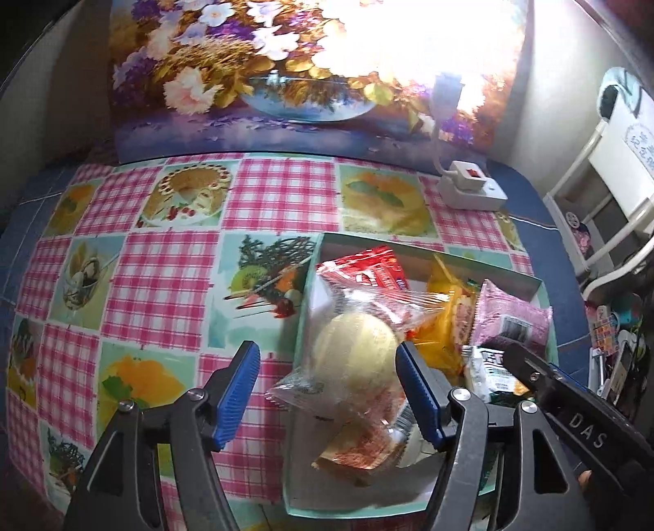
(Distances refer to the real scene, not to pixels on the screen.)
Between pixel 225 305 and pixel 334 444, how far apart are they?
0.14m

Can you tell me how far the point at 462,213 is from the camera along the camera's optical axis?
303mm

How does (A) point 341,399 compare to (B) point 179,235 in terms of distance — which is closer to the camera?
(A) point 341,399

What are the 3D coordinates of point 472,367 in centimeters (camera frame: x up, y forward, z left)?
(-6.7, 16.4, -11.4)

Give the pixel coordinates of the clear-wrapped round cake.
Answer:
(355, 360)

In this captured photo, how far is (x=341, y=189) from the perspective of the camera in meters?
0.29

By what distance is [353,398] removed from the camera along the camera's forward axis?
0.13 meters

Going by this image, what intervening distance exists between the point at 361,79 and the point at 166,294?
1.065ft

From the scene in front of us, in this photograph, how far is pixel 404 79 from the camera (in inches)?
8.94

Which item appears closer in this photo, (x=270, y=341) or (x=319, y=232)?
(x=270, y=341)

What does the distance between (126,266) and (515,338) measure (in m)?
0.39

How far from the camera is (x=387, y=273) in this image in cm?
18.8

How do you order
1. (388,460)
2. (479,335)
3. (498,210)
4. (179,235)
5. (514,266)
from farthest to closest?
(498,210) > (514,266) > (179,235) > (479,335) > (388,460)

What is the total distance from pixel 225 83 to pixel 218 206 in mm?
166

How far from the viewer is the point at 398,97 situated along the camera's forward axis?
0.25 m

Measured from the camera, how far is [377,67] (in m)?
0.22

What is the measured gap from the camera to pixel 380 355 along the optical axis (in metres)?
0.13

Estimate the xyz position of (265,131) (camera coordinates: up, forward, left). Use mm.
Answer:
(196, 281, 80)

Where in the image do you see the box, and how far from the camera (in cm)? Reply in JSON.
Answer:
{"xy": [539, 286], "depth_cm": 23.9}
